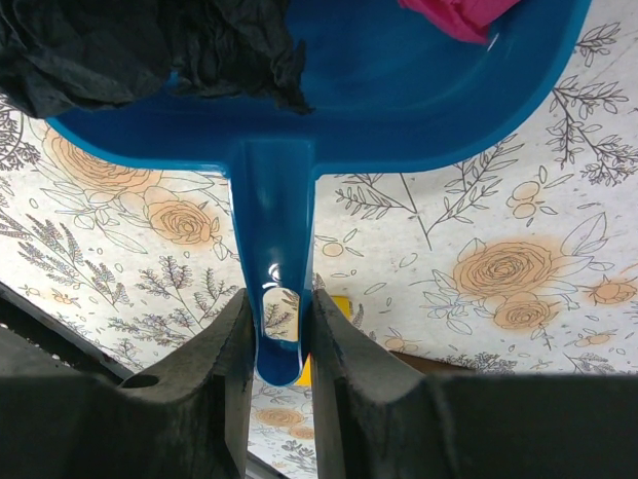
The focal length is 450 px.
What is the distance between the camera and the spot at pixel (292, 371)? 136 millimeters
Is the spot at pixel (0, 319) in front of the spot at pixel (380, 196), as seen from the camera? no
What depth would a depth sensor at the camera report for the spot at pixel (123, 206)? 174 millimeters
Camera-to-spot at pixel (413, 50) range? 110 millimeters
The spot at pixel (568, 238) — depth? 188 millimeters
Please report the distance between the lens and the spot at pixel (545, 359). 266 millimeters
